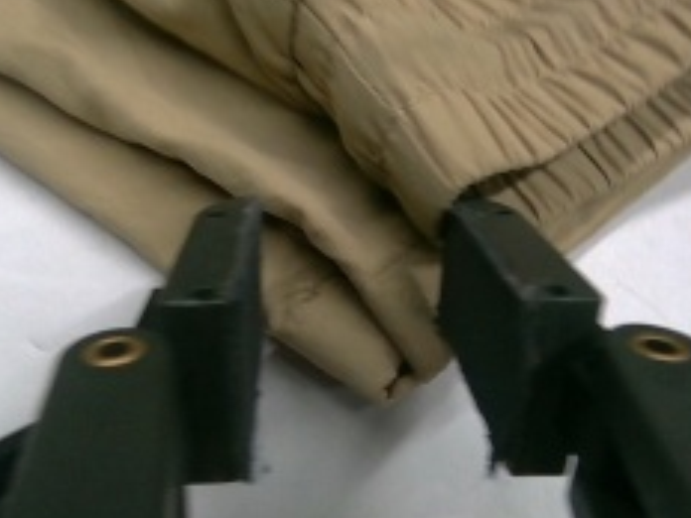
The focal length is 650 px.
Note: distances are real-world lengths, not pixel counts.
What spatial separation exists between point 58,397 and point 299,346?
44 mm

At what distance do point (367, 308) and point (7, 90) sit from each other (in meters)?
0.081

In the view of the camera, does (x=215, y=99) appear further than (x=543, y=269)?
Yes

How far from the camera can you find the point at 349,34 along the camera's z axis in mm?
106

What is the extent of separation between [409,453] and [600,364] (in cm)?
4.6

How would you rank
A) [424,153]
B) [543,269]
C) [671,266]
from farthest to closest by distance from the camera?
[671,266] → [424,153] → [543,269]

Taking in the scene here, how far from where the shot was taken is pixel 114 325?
0.365 ft

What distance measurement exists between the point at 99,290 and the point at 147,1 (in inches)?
2.08

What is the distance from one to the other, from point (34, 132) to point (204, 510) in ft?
0.245

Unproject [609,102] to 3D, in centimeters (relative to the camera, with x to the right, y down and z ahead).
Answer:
(5.0, -2.9, 12.6)

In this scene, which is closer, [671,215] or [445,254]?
[445,254]

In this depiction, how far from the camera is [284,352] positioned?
0.351 feet

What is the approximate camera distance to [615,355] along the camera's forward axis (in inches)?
2.74

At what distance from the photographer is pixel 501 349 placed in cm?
7.9

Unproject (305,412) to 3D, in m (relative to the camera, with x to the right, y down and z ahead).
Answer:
(-0.007, 0.026, 0.108)

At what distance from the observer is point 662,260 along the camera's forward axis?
0.141 metres

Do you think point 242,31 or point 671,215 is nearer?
point 242,31

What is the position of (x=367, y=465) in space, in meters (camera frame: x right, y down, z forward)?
(0.004, 0.034, 0.106)

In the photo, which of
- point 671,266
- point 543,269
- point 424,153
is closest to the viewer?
point 543,269

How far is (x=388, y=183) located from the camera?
108 mm

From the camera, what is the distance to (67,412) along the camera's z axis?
0.197 ft

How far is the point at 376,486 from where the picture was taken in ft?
0.341
